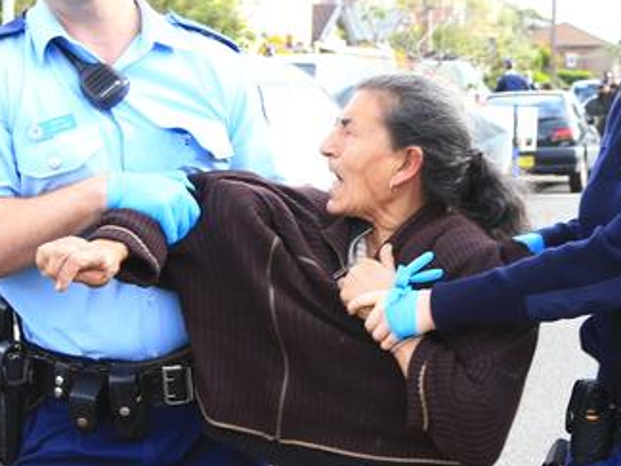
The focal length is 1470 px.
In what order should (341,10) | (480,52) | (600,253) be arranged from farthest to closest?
(341,10) → (480,52) → (600,253)

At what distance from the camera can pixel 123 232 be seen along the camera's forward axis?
270 cm

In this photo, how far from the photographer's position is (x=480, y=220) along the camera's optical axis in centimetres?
287

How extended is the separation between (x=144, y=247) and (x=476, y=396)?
0.66m

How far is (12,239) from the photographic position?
2.81 metres

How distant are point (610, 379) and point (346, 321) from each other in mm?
531

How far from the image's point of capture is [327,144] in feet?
9.43

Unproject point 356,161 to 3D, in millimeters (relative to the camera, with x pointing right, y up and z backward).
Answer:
(88, 137, -2813)

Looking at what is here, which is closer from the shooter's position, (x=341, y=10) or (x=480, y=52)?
(x=480, y=52)

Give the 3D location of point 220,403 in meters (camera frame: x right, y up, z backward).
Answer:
(-0.17, -0.33, -2.83)

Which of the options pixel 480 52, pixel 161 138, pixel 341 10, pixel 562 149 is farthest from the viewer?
pixel 341 10

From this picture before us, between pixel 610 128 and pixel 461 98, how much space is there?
0.30 meters

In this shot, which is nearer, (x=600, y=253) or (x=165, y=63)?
(x=600, y=253)

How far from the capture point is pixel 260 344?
2.79 metres

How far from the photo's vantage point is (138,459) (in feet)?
9.66

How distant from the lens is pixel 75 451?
2929mm

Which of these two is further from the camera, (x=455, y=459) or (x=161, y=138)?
(x=161, y=138)

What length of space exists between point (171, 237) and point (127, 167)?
0.30m

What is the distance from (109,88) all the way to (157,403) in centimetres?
64

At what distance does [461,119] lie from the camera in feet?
9.47

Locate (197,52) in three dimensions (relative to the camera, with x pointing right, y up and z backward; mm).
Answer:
(-243, 389, -3191)

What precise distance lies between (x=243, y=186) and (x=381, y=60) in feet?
47.8

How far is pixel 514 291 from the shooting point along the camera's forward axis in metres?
2.56
